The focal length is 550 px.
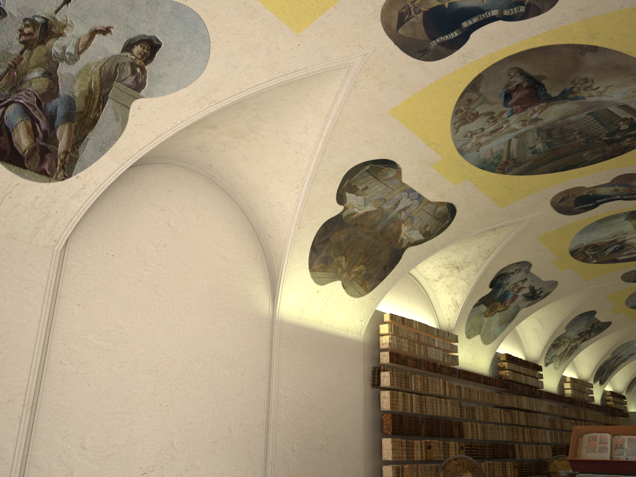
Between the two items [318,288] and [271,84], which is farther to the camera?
[318,288]

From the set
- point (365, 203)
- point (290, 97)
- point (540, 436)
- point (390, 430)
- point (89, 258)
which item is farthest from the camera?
point (540, 436)

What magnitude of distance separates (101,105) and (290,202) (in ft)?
13.8

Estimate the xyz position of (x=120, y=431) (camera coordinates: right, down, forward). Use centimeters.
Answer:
(-301, 277, 839)

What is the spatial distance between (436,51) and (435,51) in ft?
0.07

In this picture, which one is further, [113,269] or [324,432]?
[324,432]

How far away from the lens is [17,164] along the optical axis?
7.46 m

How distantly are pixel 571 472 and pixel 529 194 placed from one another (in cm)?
795

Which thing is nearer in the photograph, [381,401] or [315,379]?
[315,379]

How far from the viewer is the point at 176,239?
32.6 feet

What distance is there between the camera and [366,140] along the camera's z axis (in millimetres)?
10307

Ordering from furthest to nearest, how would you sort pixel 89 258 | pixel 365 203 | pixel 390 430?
pixel 390 430
pixel 365 203
pixel 89 258

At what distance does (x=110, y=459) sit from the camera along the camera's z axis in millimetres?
8172

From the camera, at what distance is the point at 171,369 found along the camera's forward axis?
367 inches

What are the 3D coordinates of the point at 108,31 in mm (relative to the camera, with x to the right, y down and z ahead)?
(-2718, -2829, 7141)

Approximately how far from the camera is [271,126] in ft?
32.2

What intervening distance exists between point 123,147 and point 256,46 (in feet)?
8.16

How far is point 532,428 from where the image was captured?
2037cm

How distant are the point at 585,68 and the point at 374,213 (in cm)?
492

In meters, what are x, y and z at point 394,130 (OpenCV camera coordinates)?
(1.42, -2.22, 10.29)

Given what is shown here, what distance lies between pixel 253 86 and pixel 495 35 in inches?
149

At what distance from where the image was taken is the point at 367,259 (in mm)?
13038

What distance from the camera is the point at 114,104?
25.7 ft
